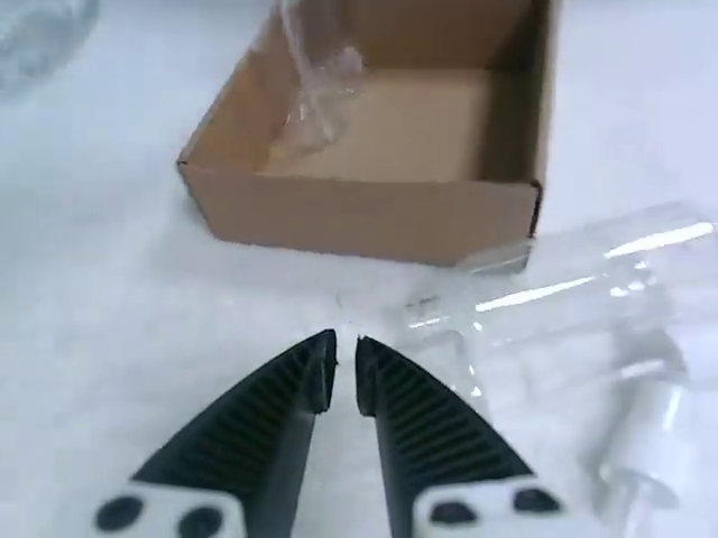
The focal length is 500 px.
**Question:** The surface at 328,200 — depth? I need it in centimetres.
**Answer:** About 21cm

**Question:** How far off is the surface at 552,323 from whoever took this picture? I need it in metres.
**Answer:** About 0.21m

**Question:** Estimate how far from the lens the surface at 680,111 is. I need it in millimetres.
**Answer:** About 286mm

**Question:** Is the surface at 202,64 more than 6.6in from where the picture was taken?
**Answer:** Yes

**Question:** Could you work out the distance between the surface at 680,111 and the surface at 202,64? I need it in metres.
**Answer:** About 0.30m

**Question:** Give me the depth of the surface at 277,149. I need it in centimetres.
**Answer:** About 29cm

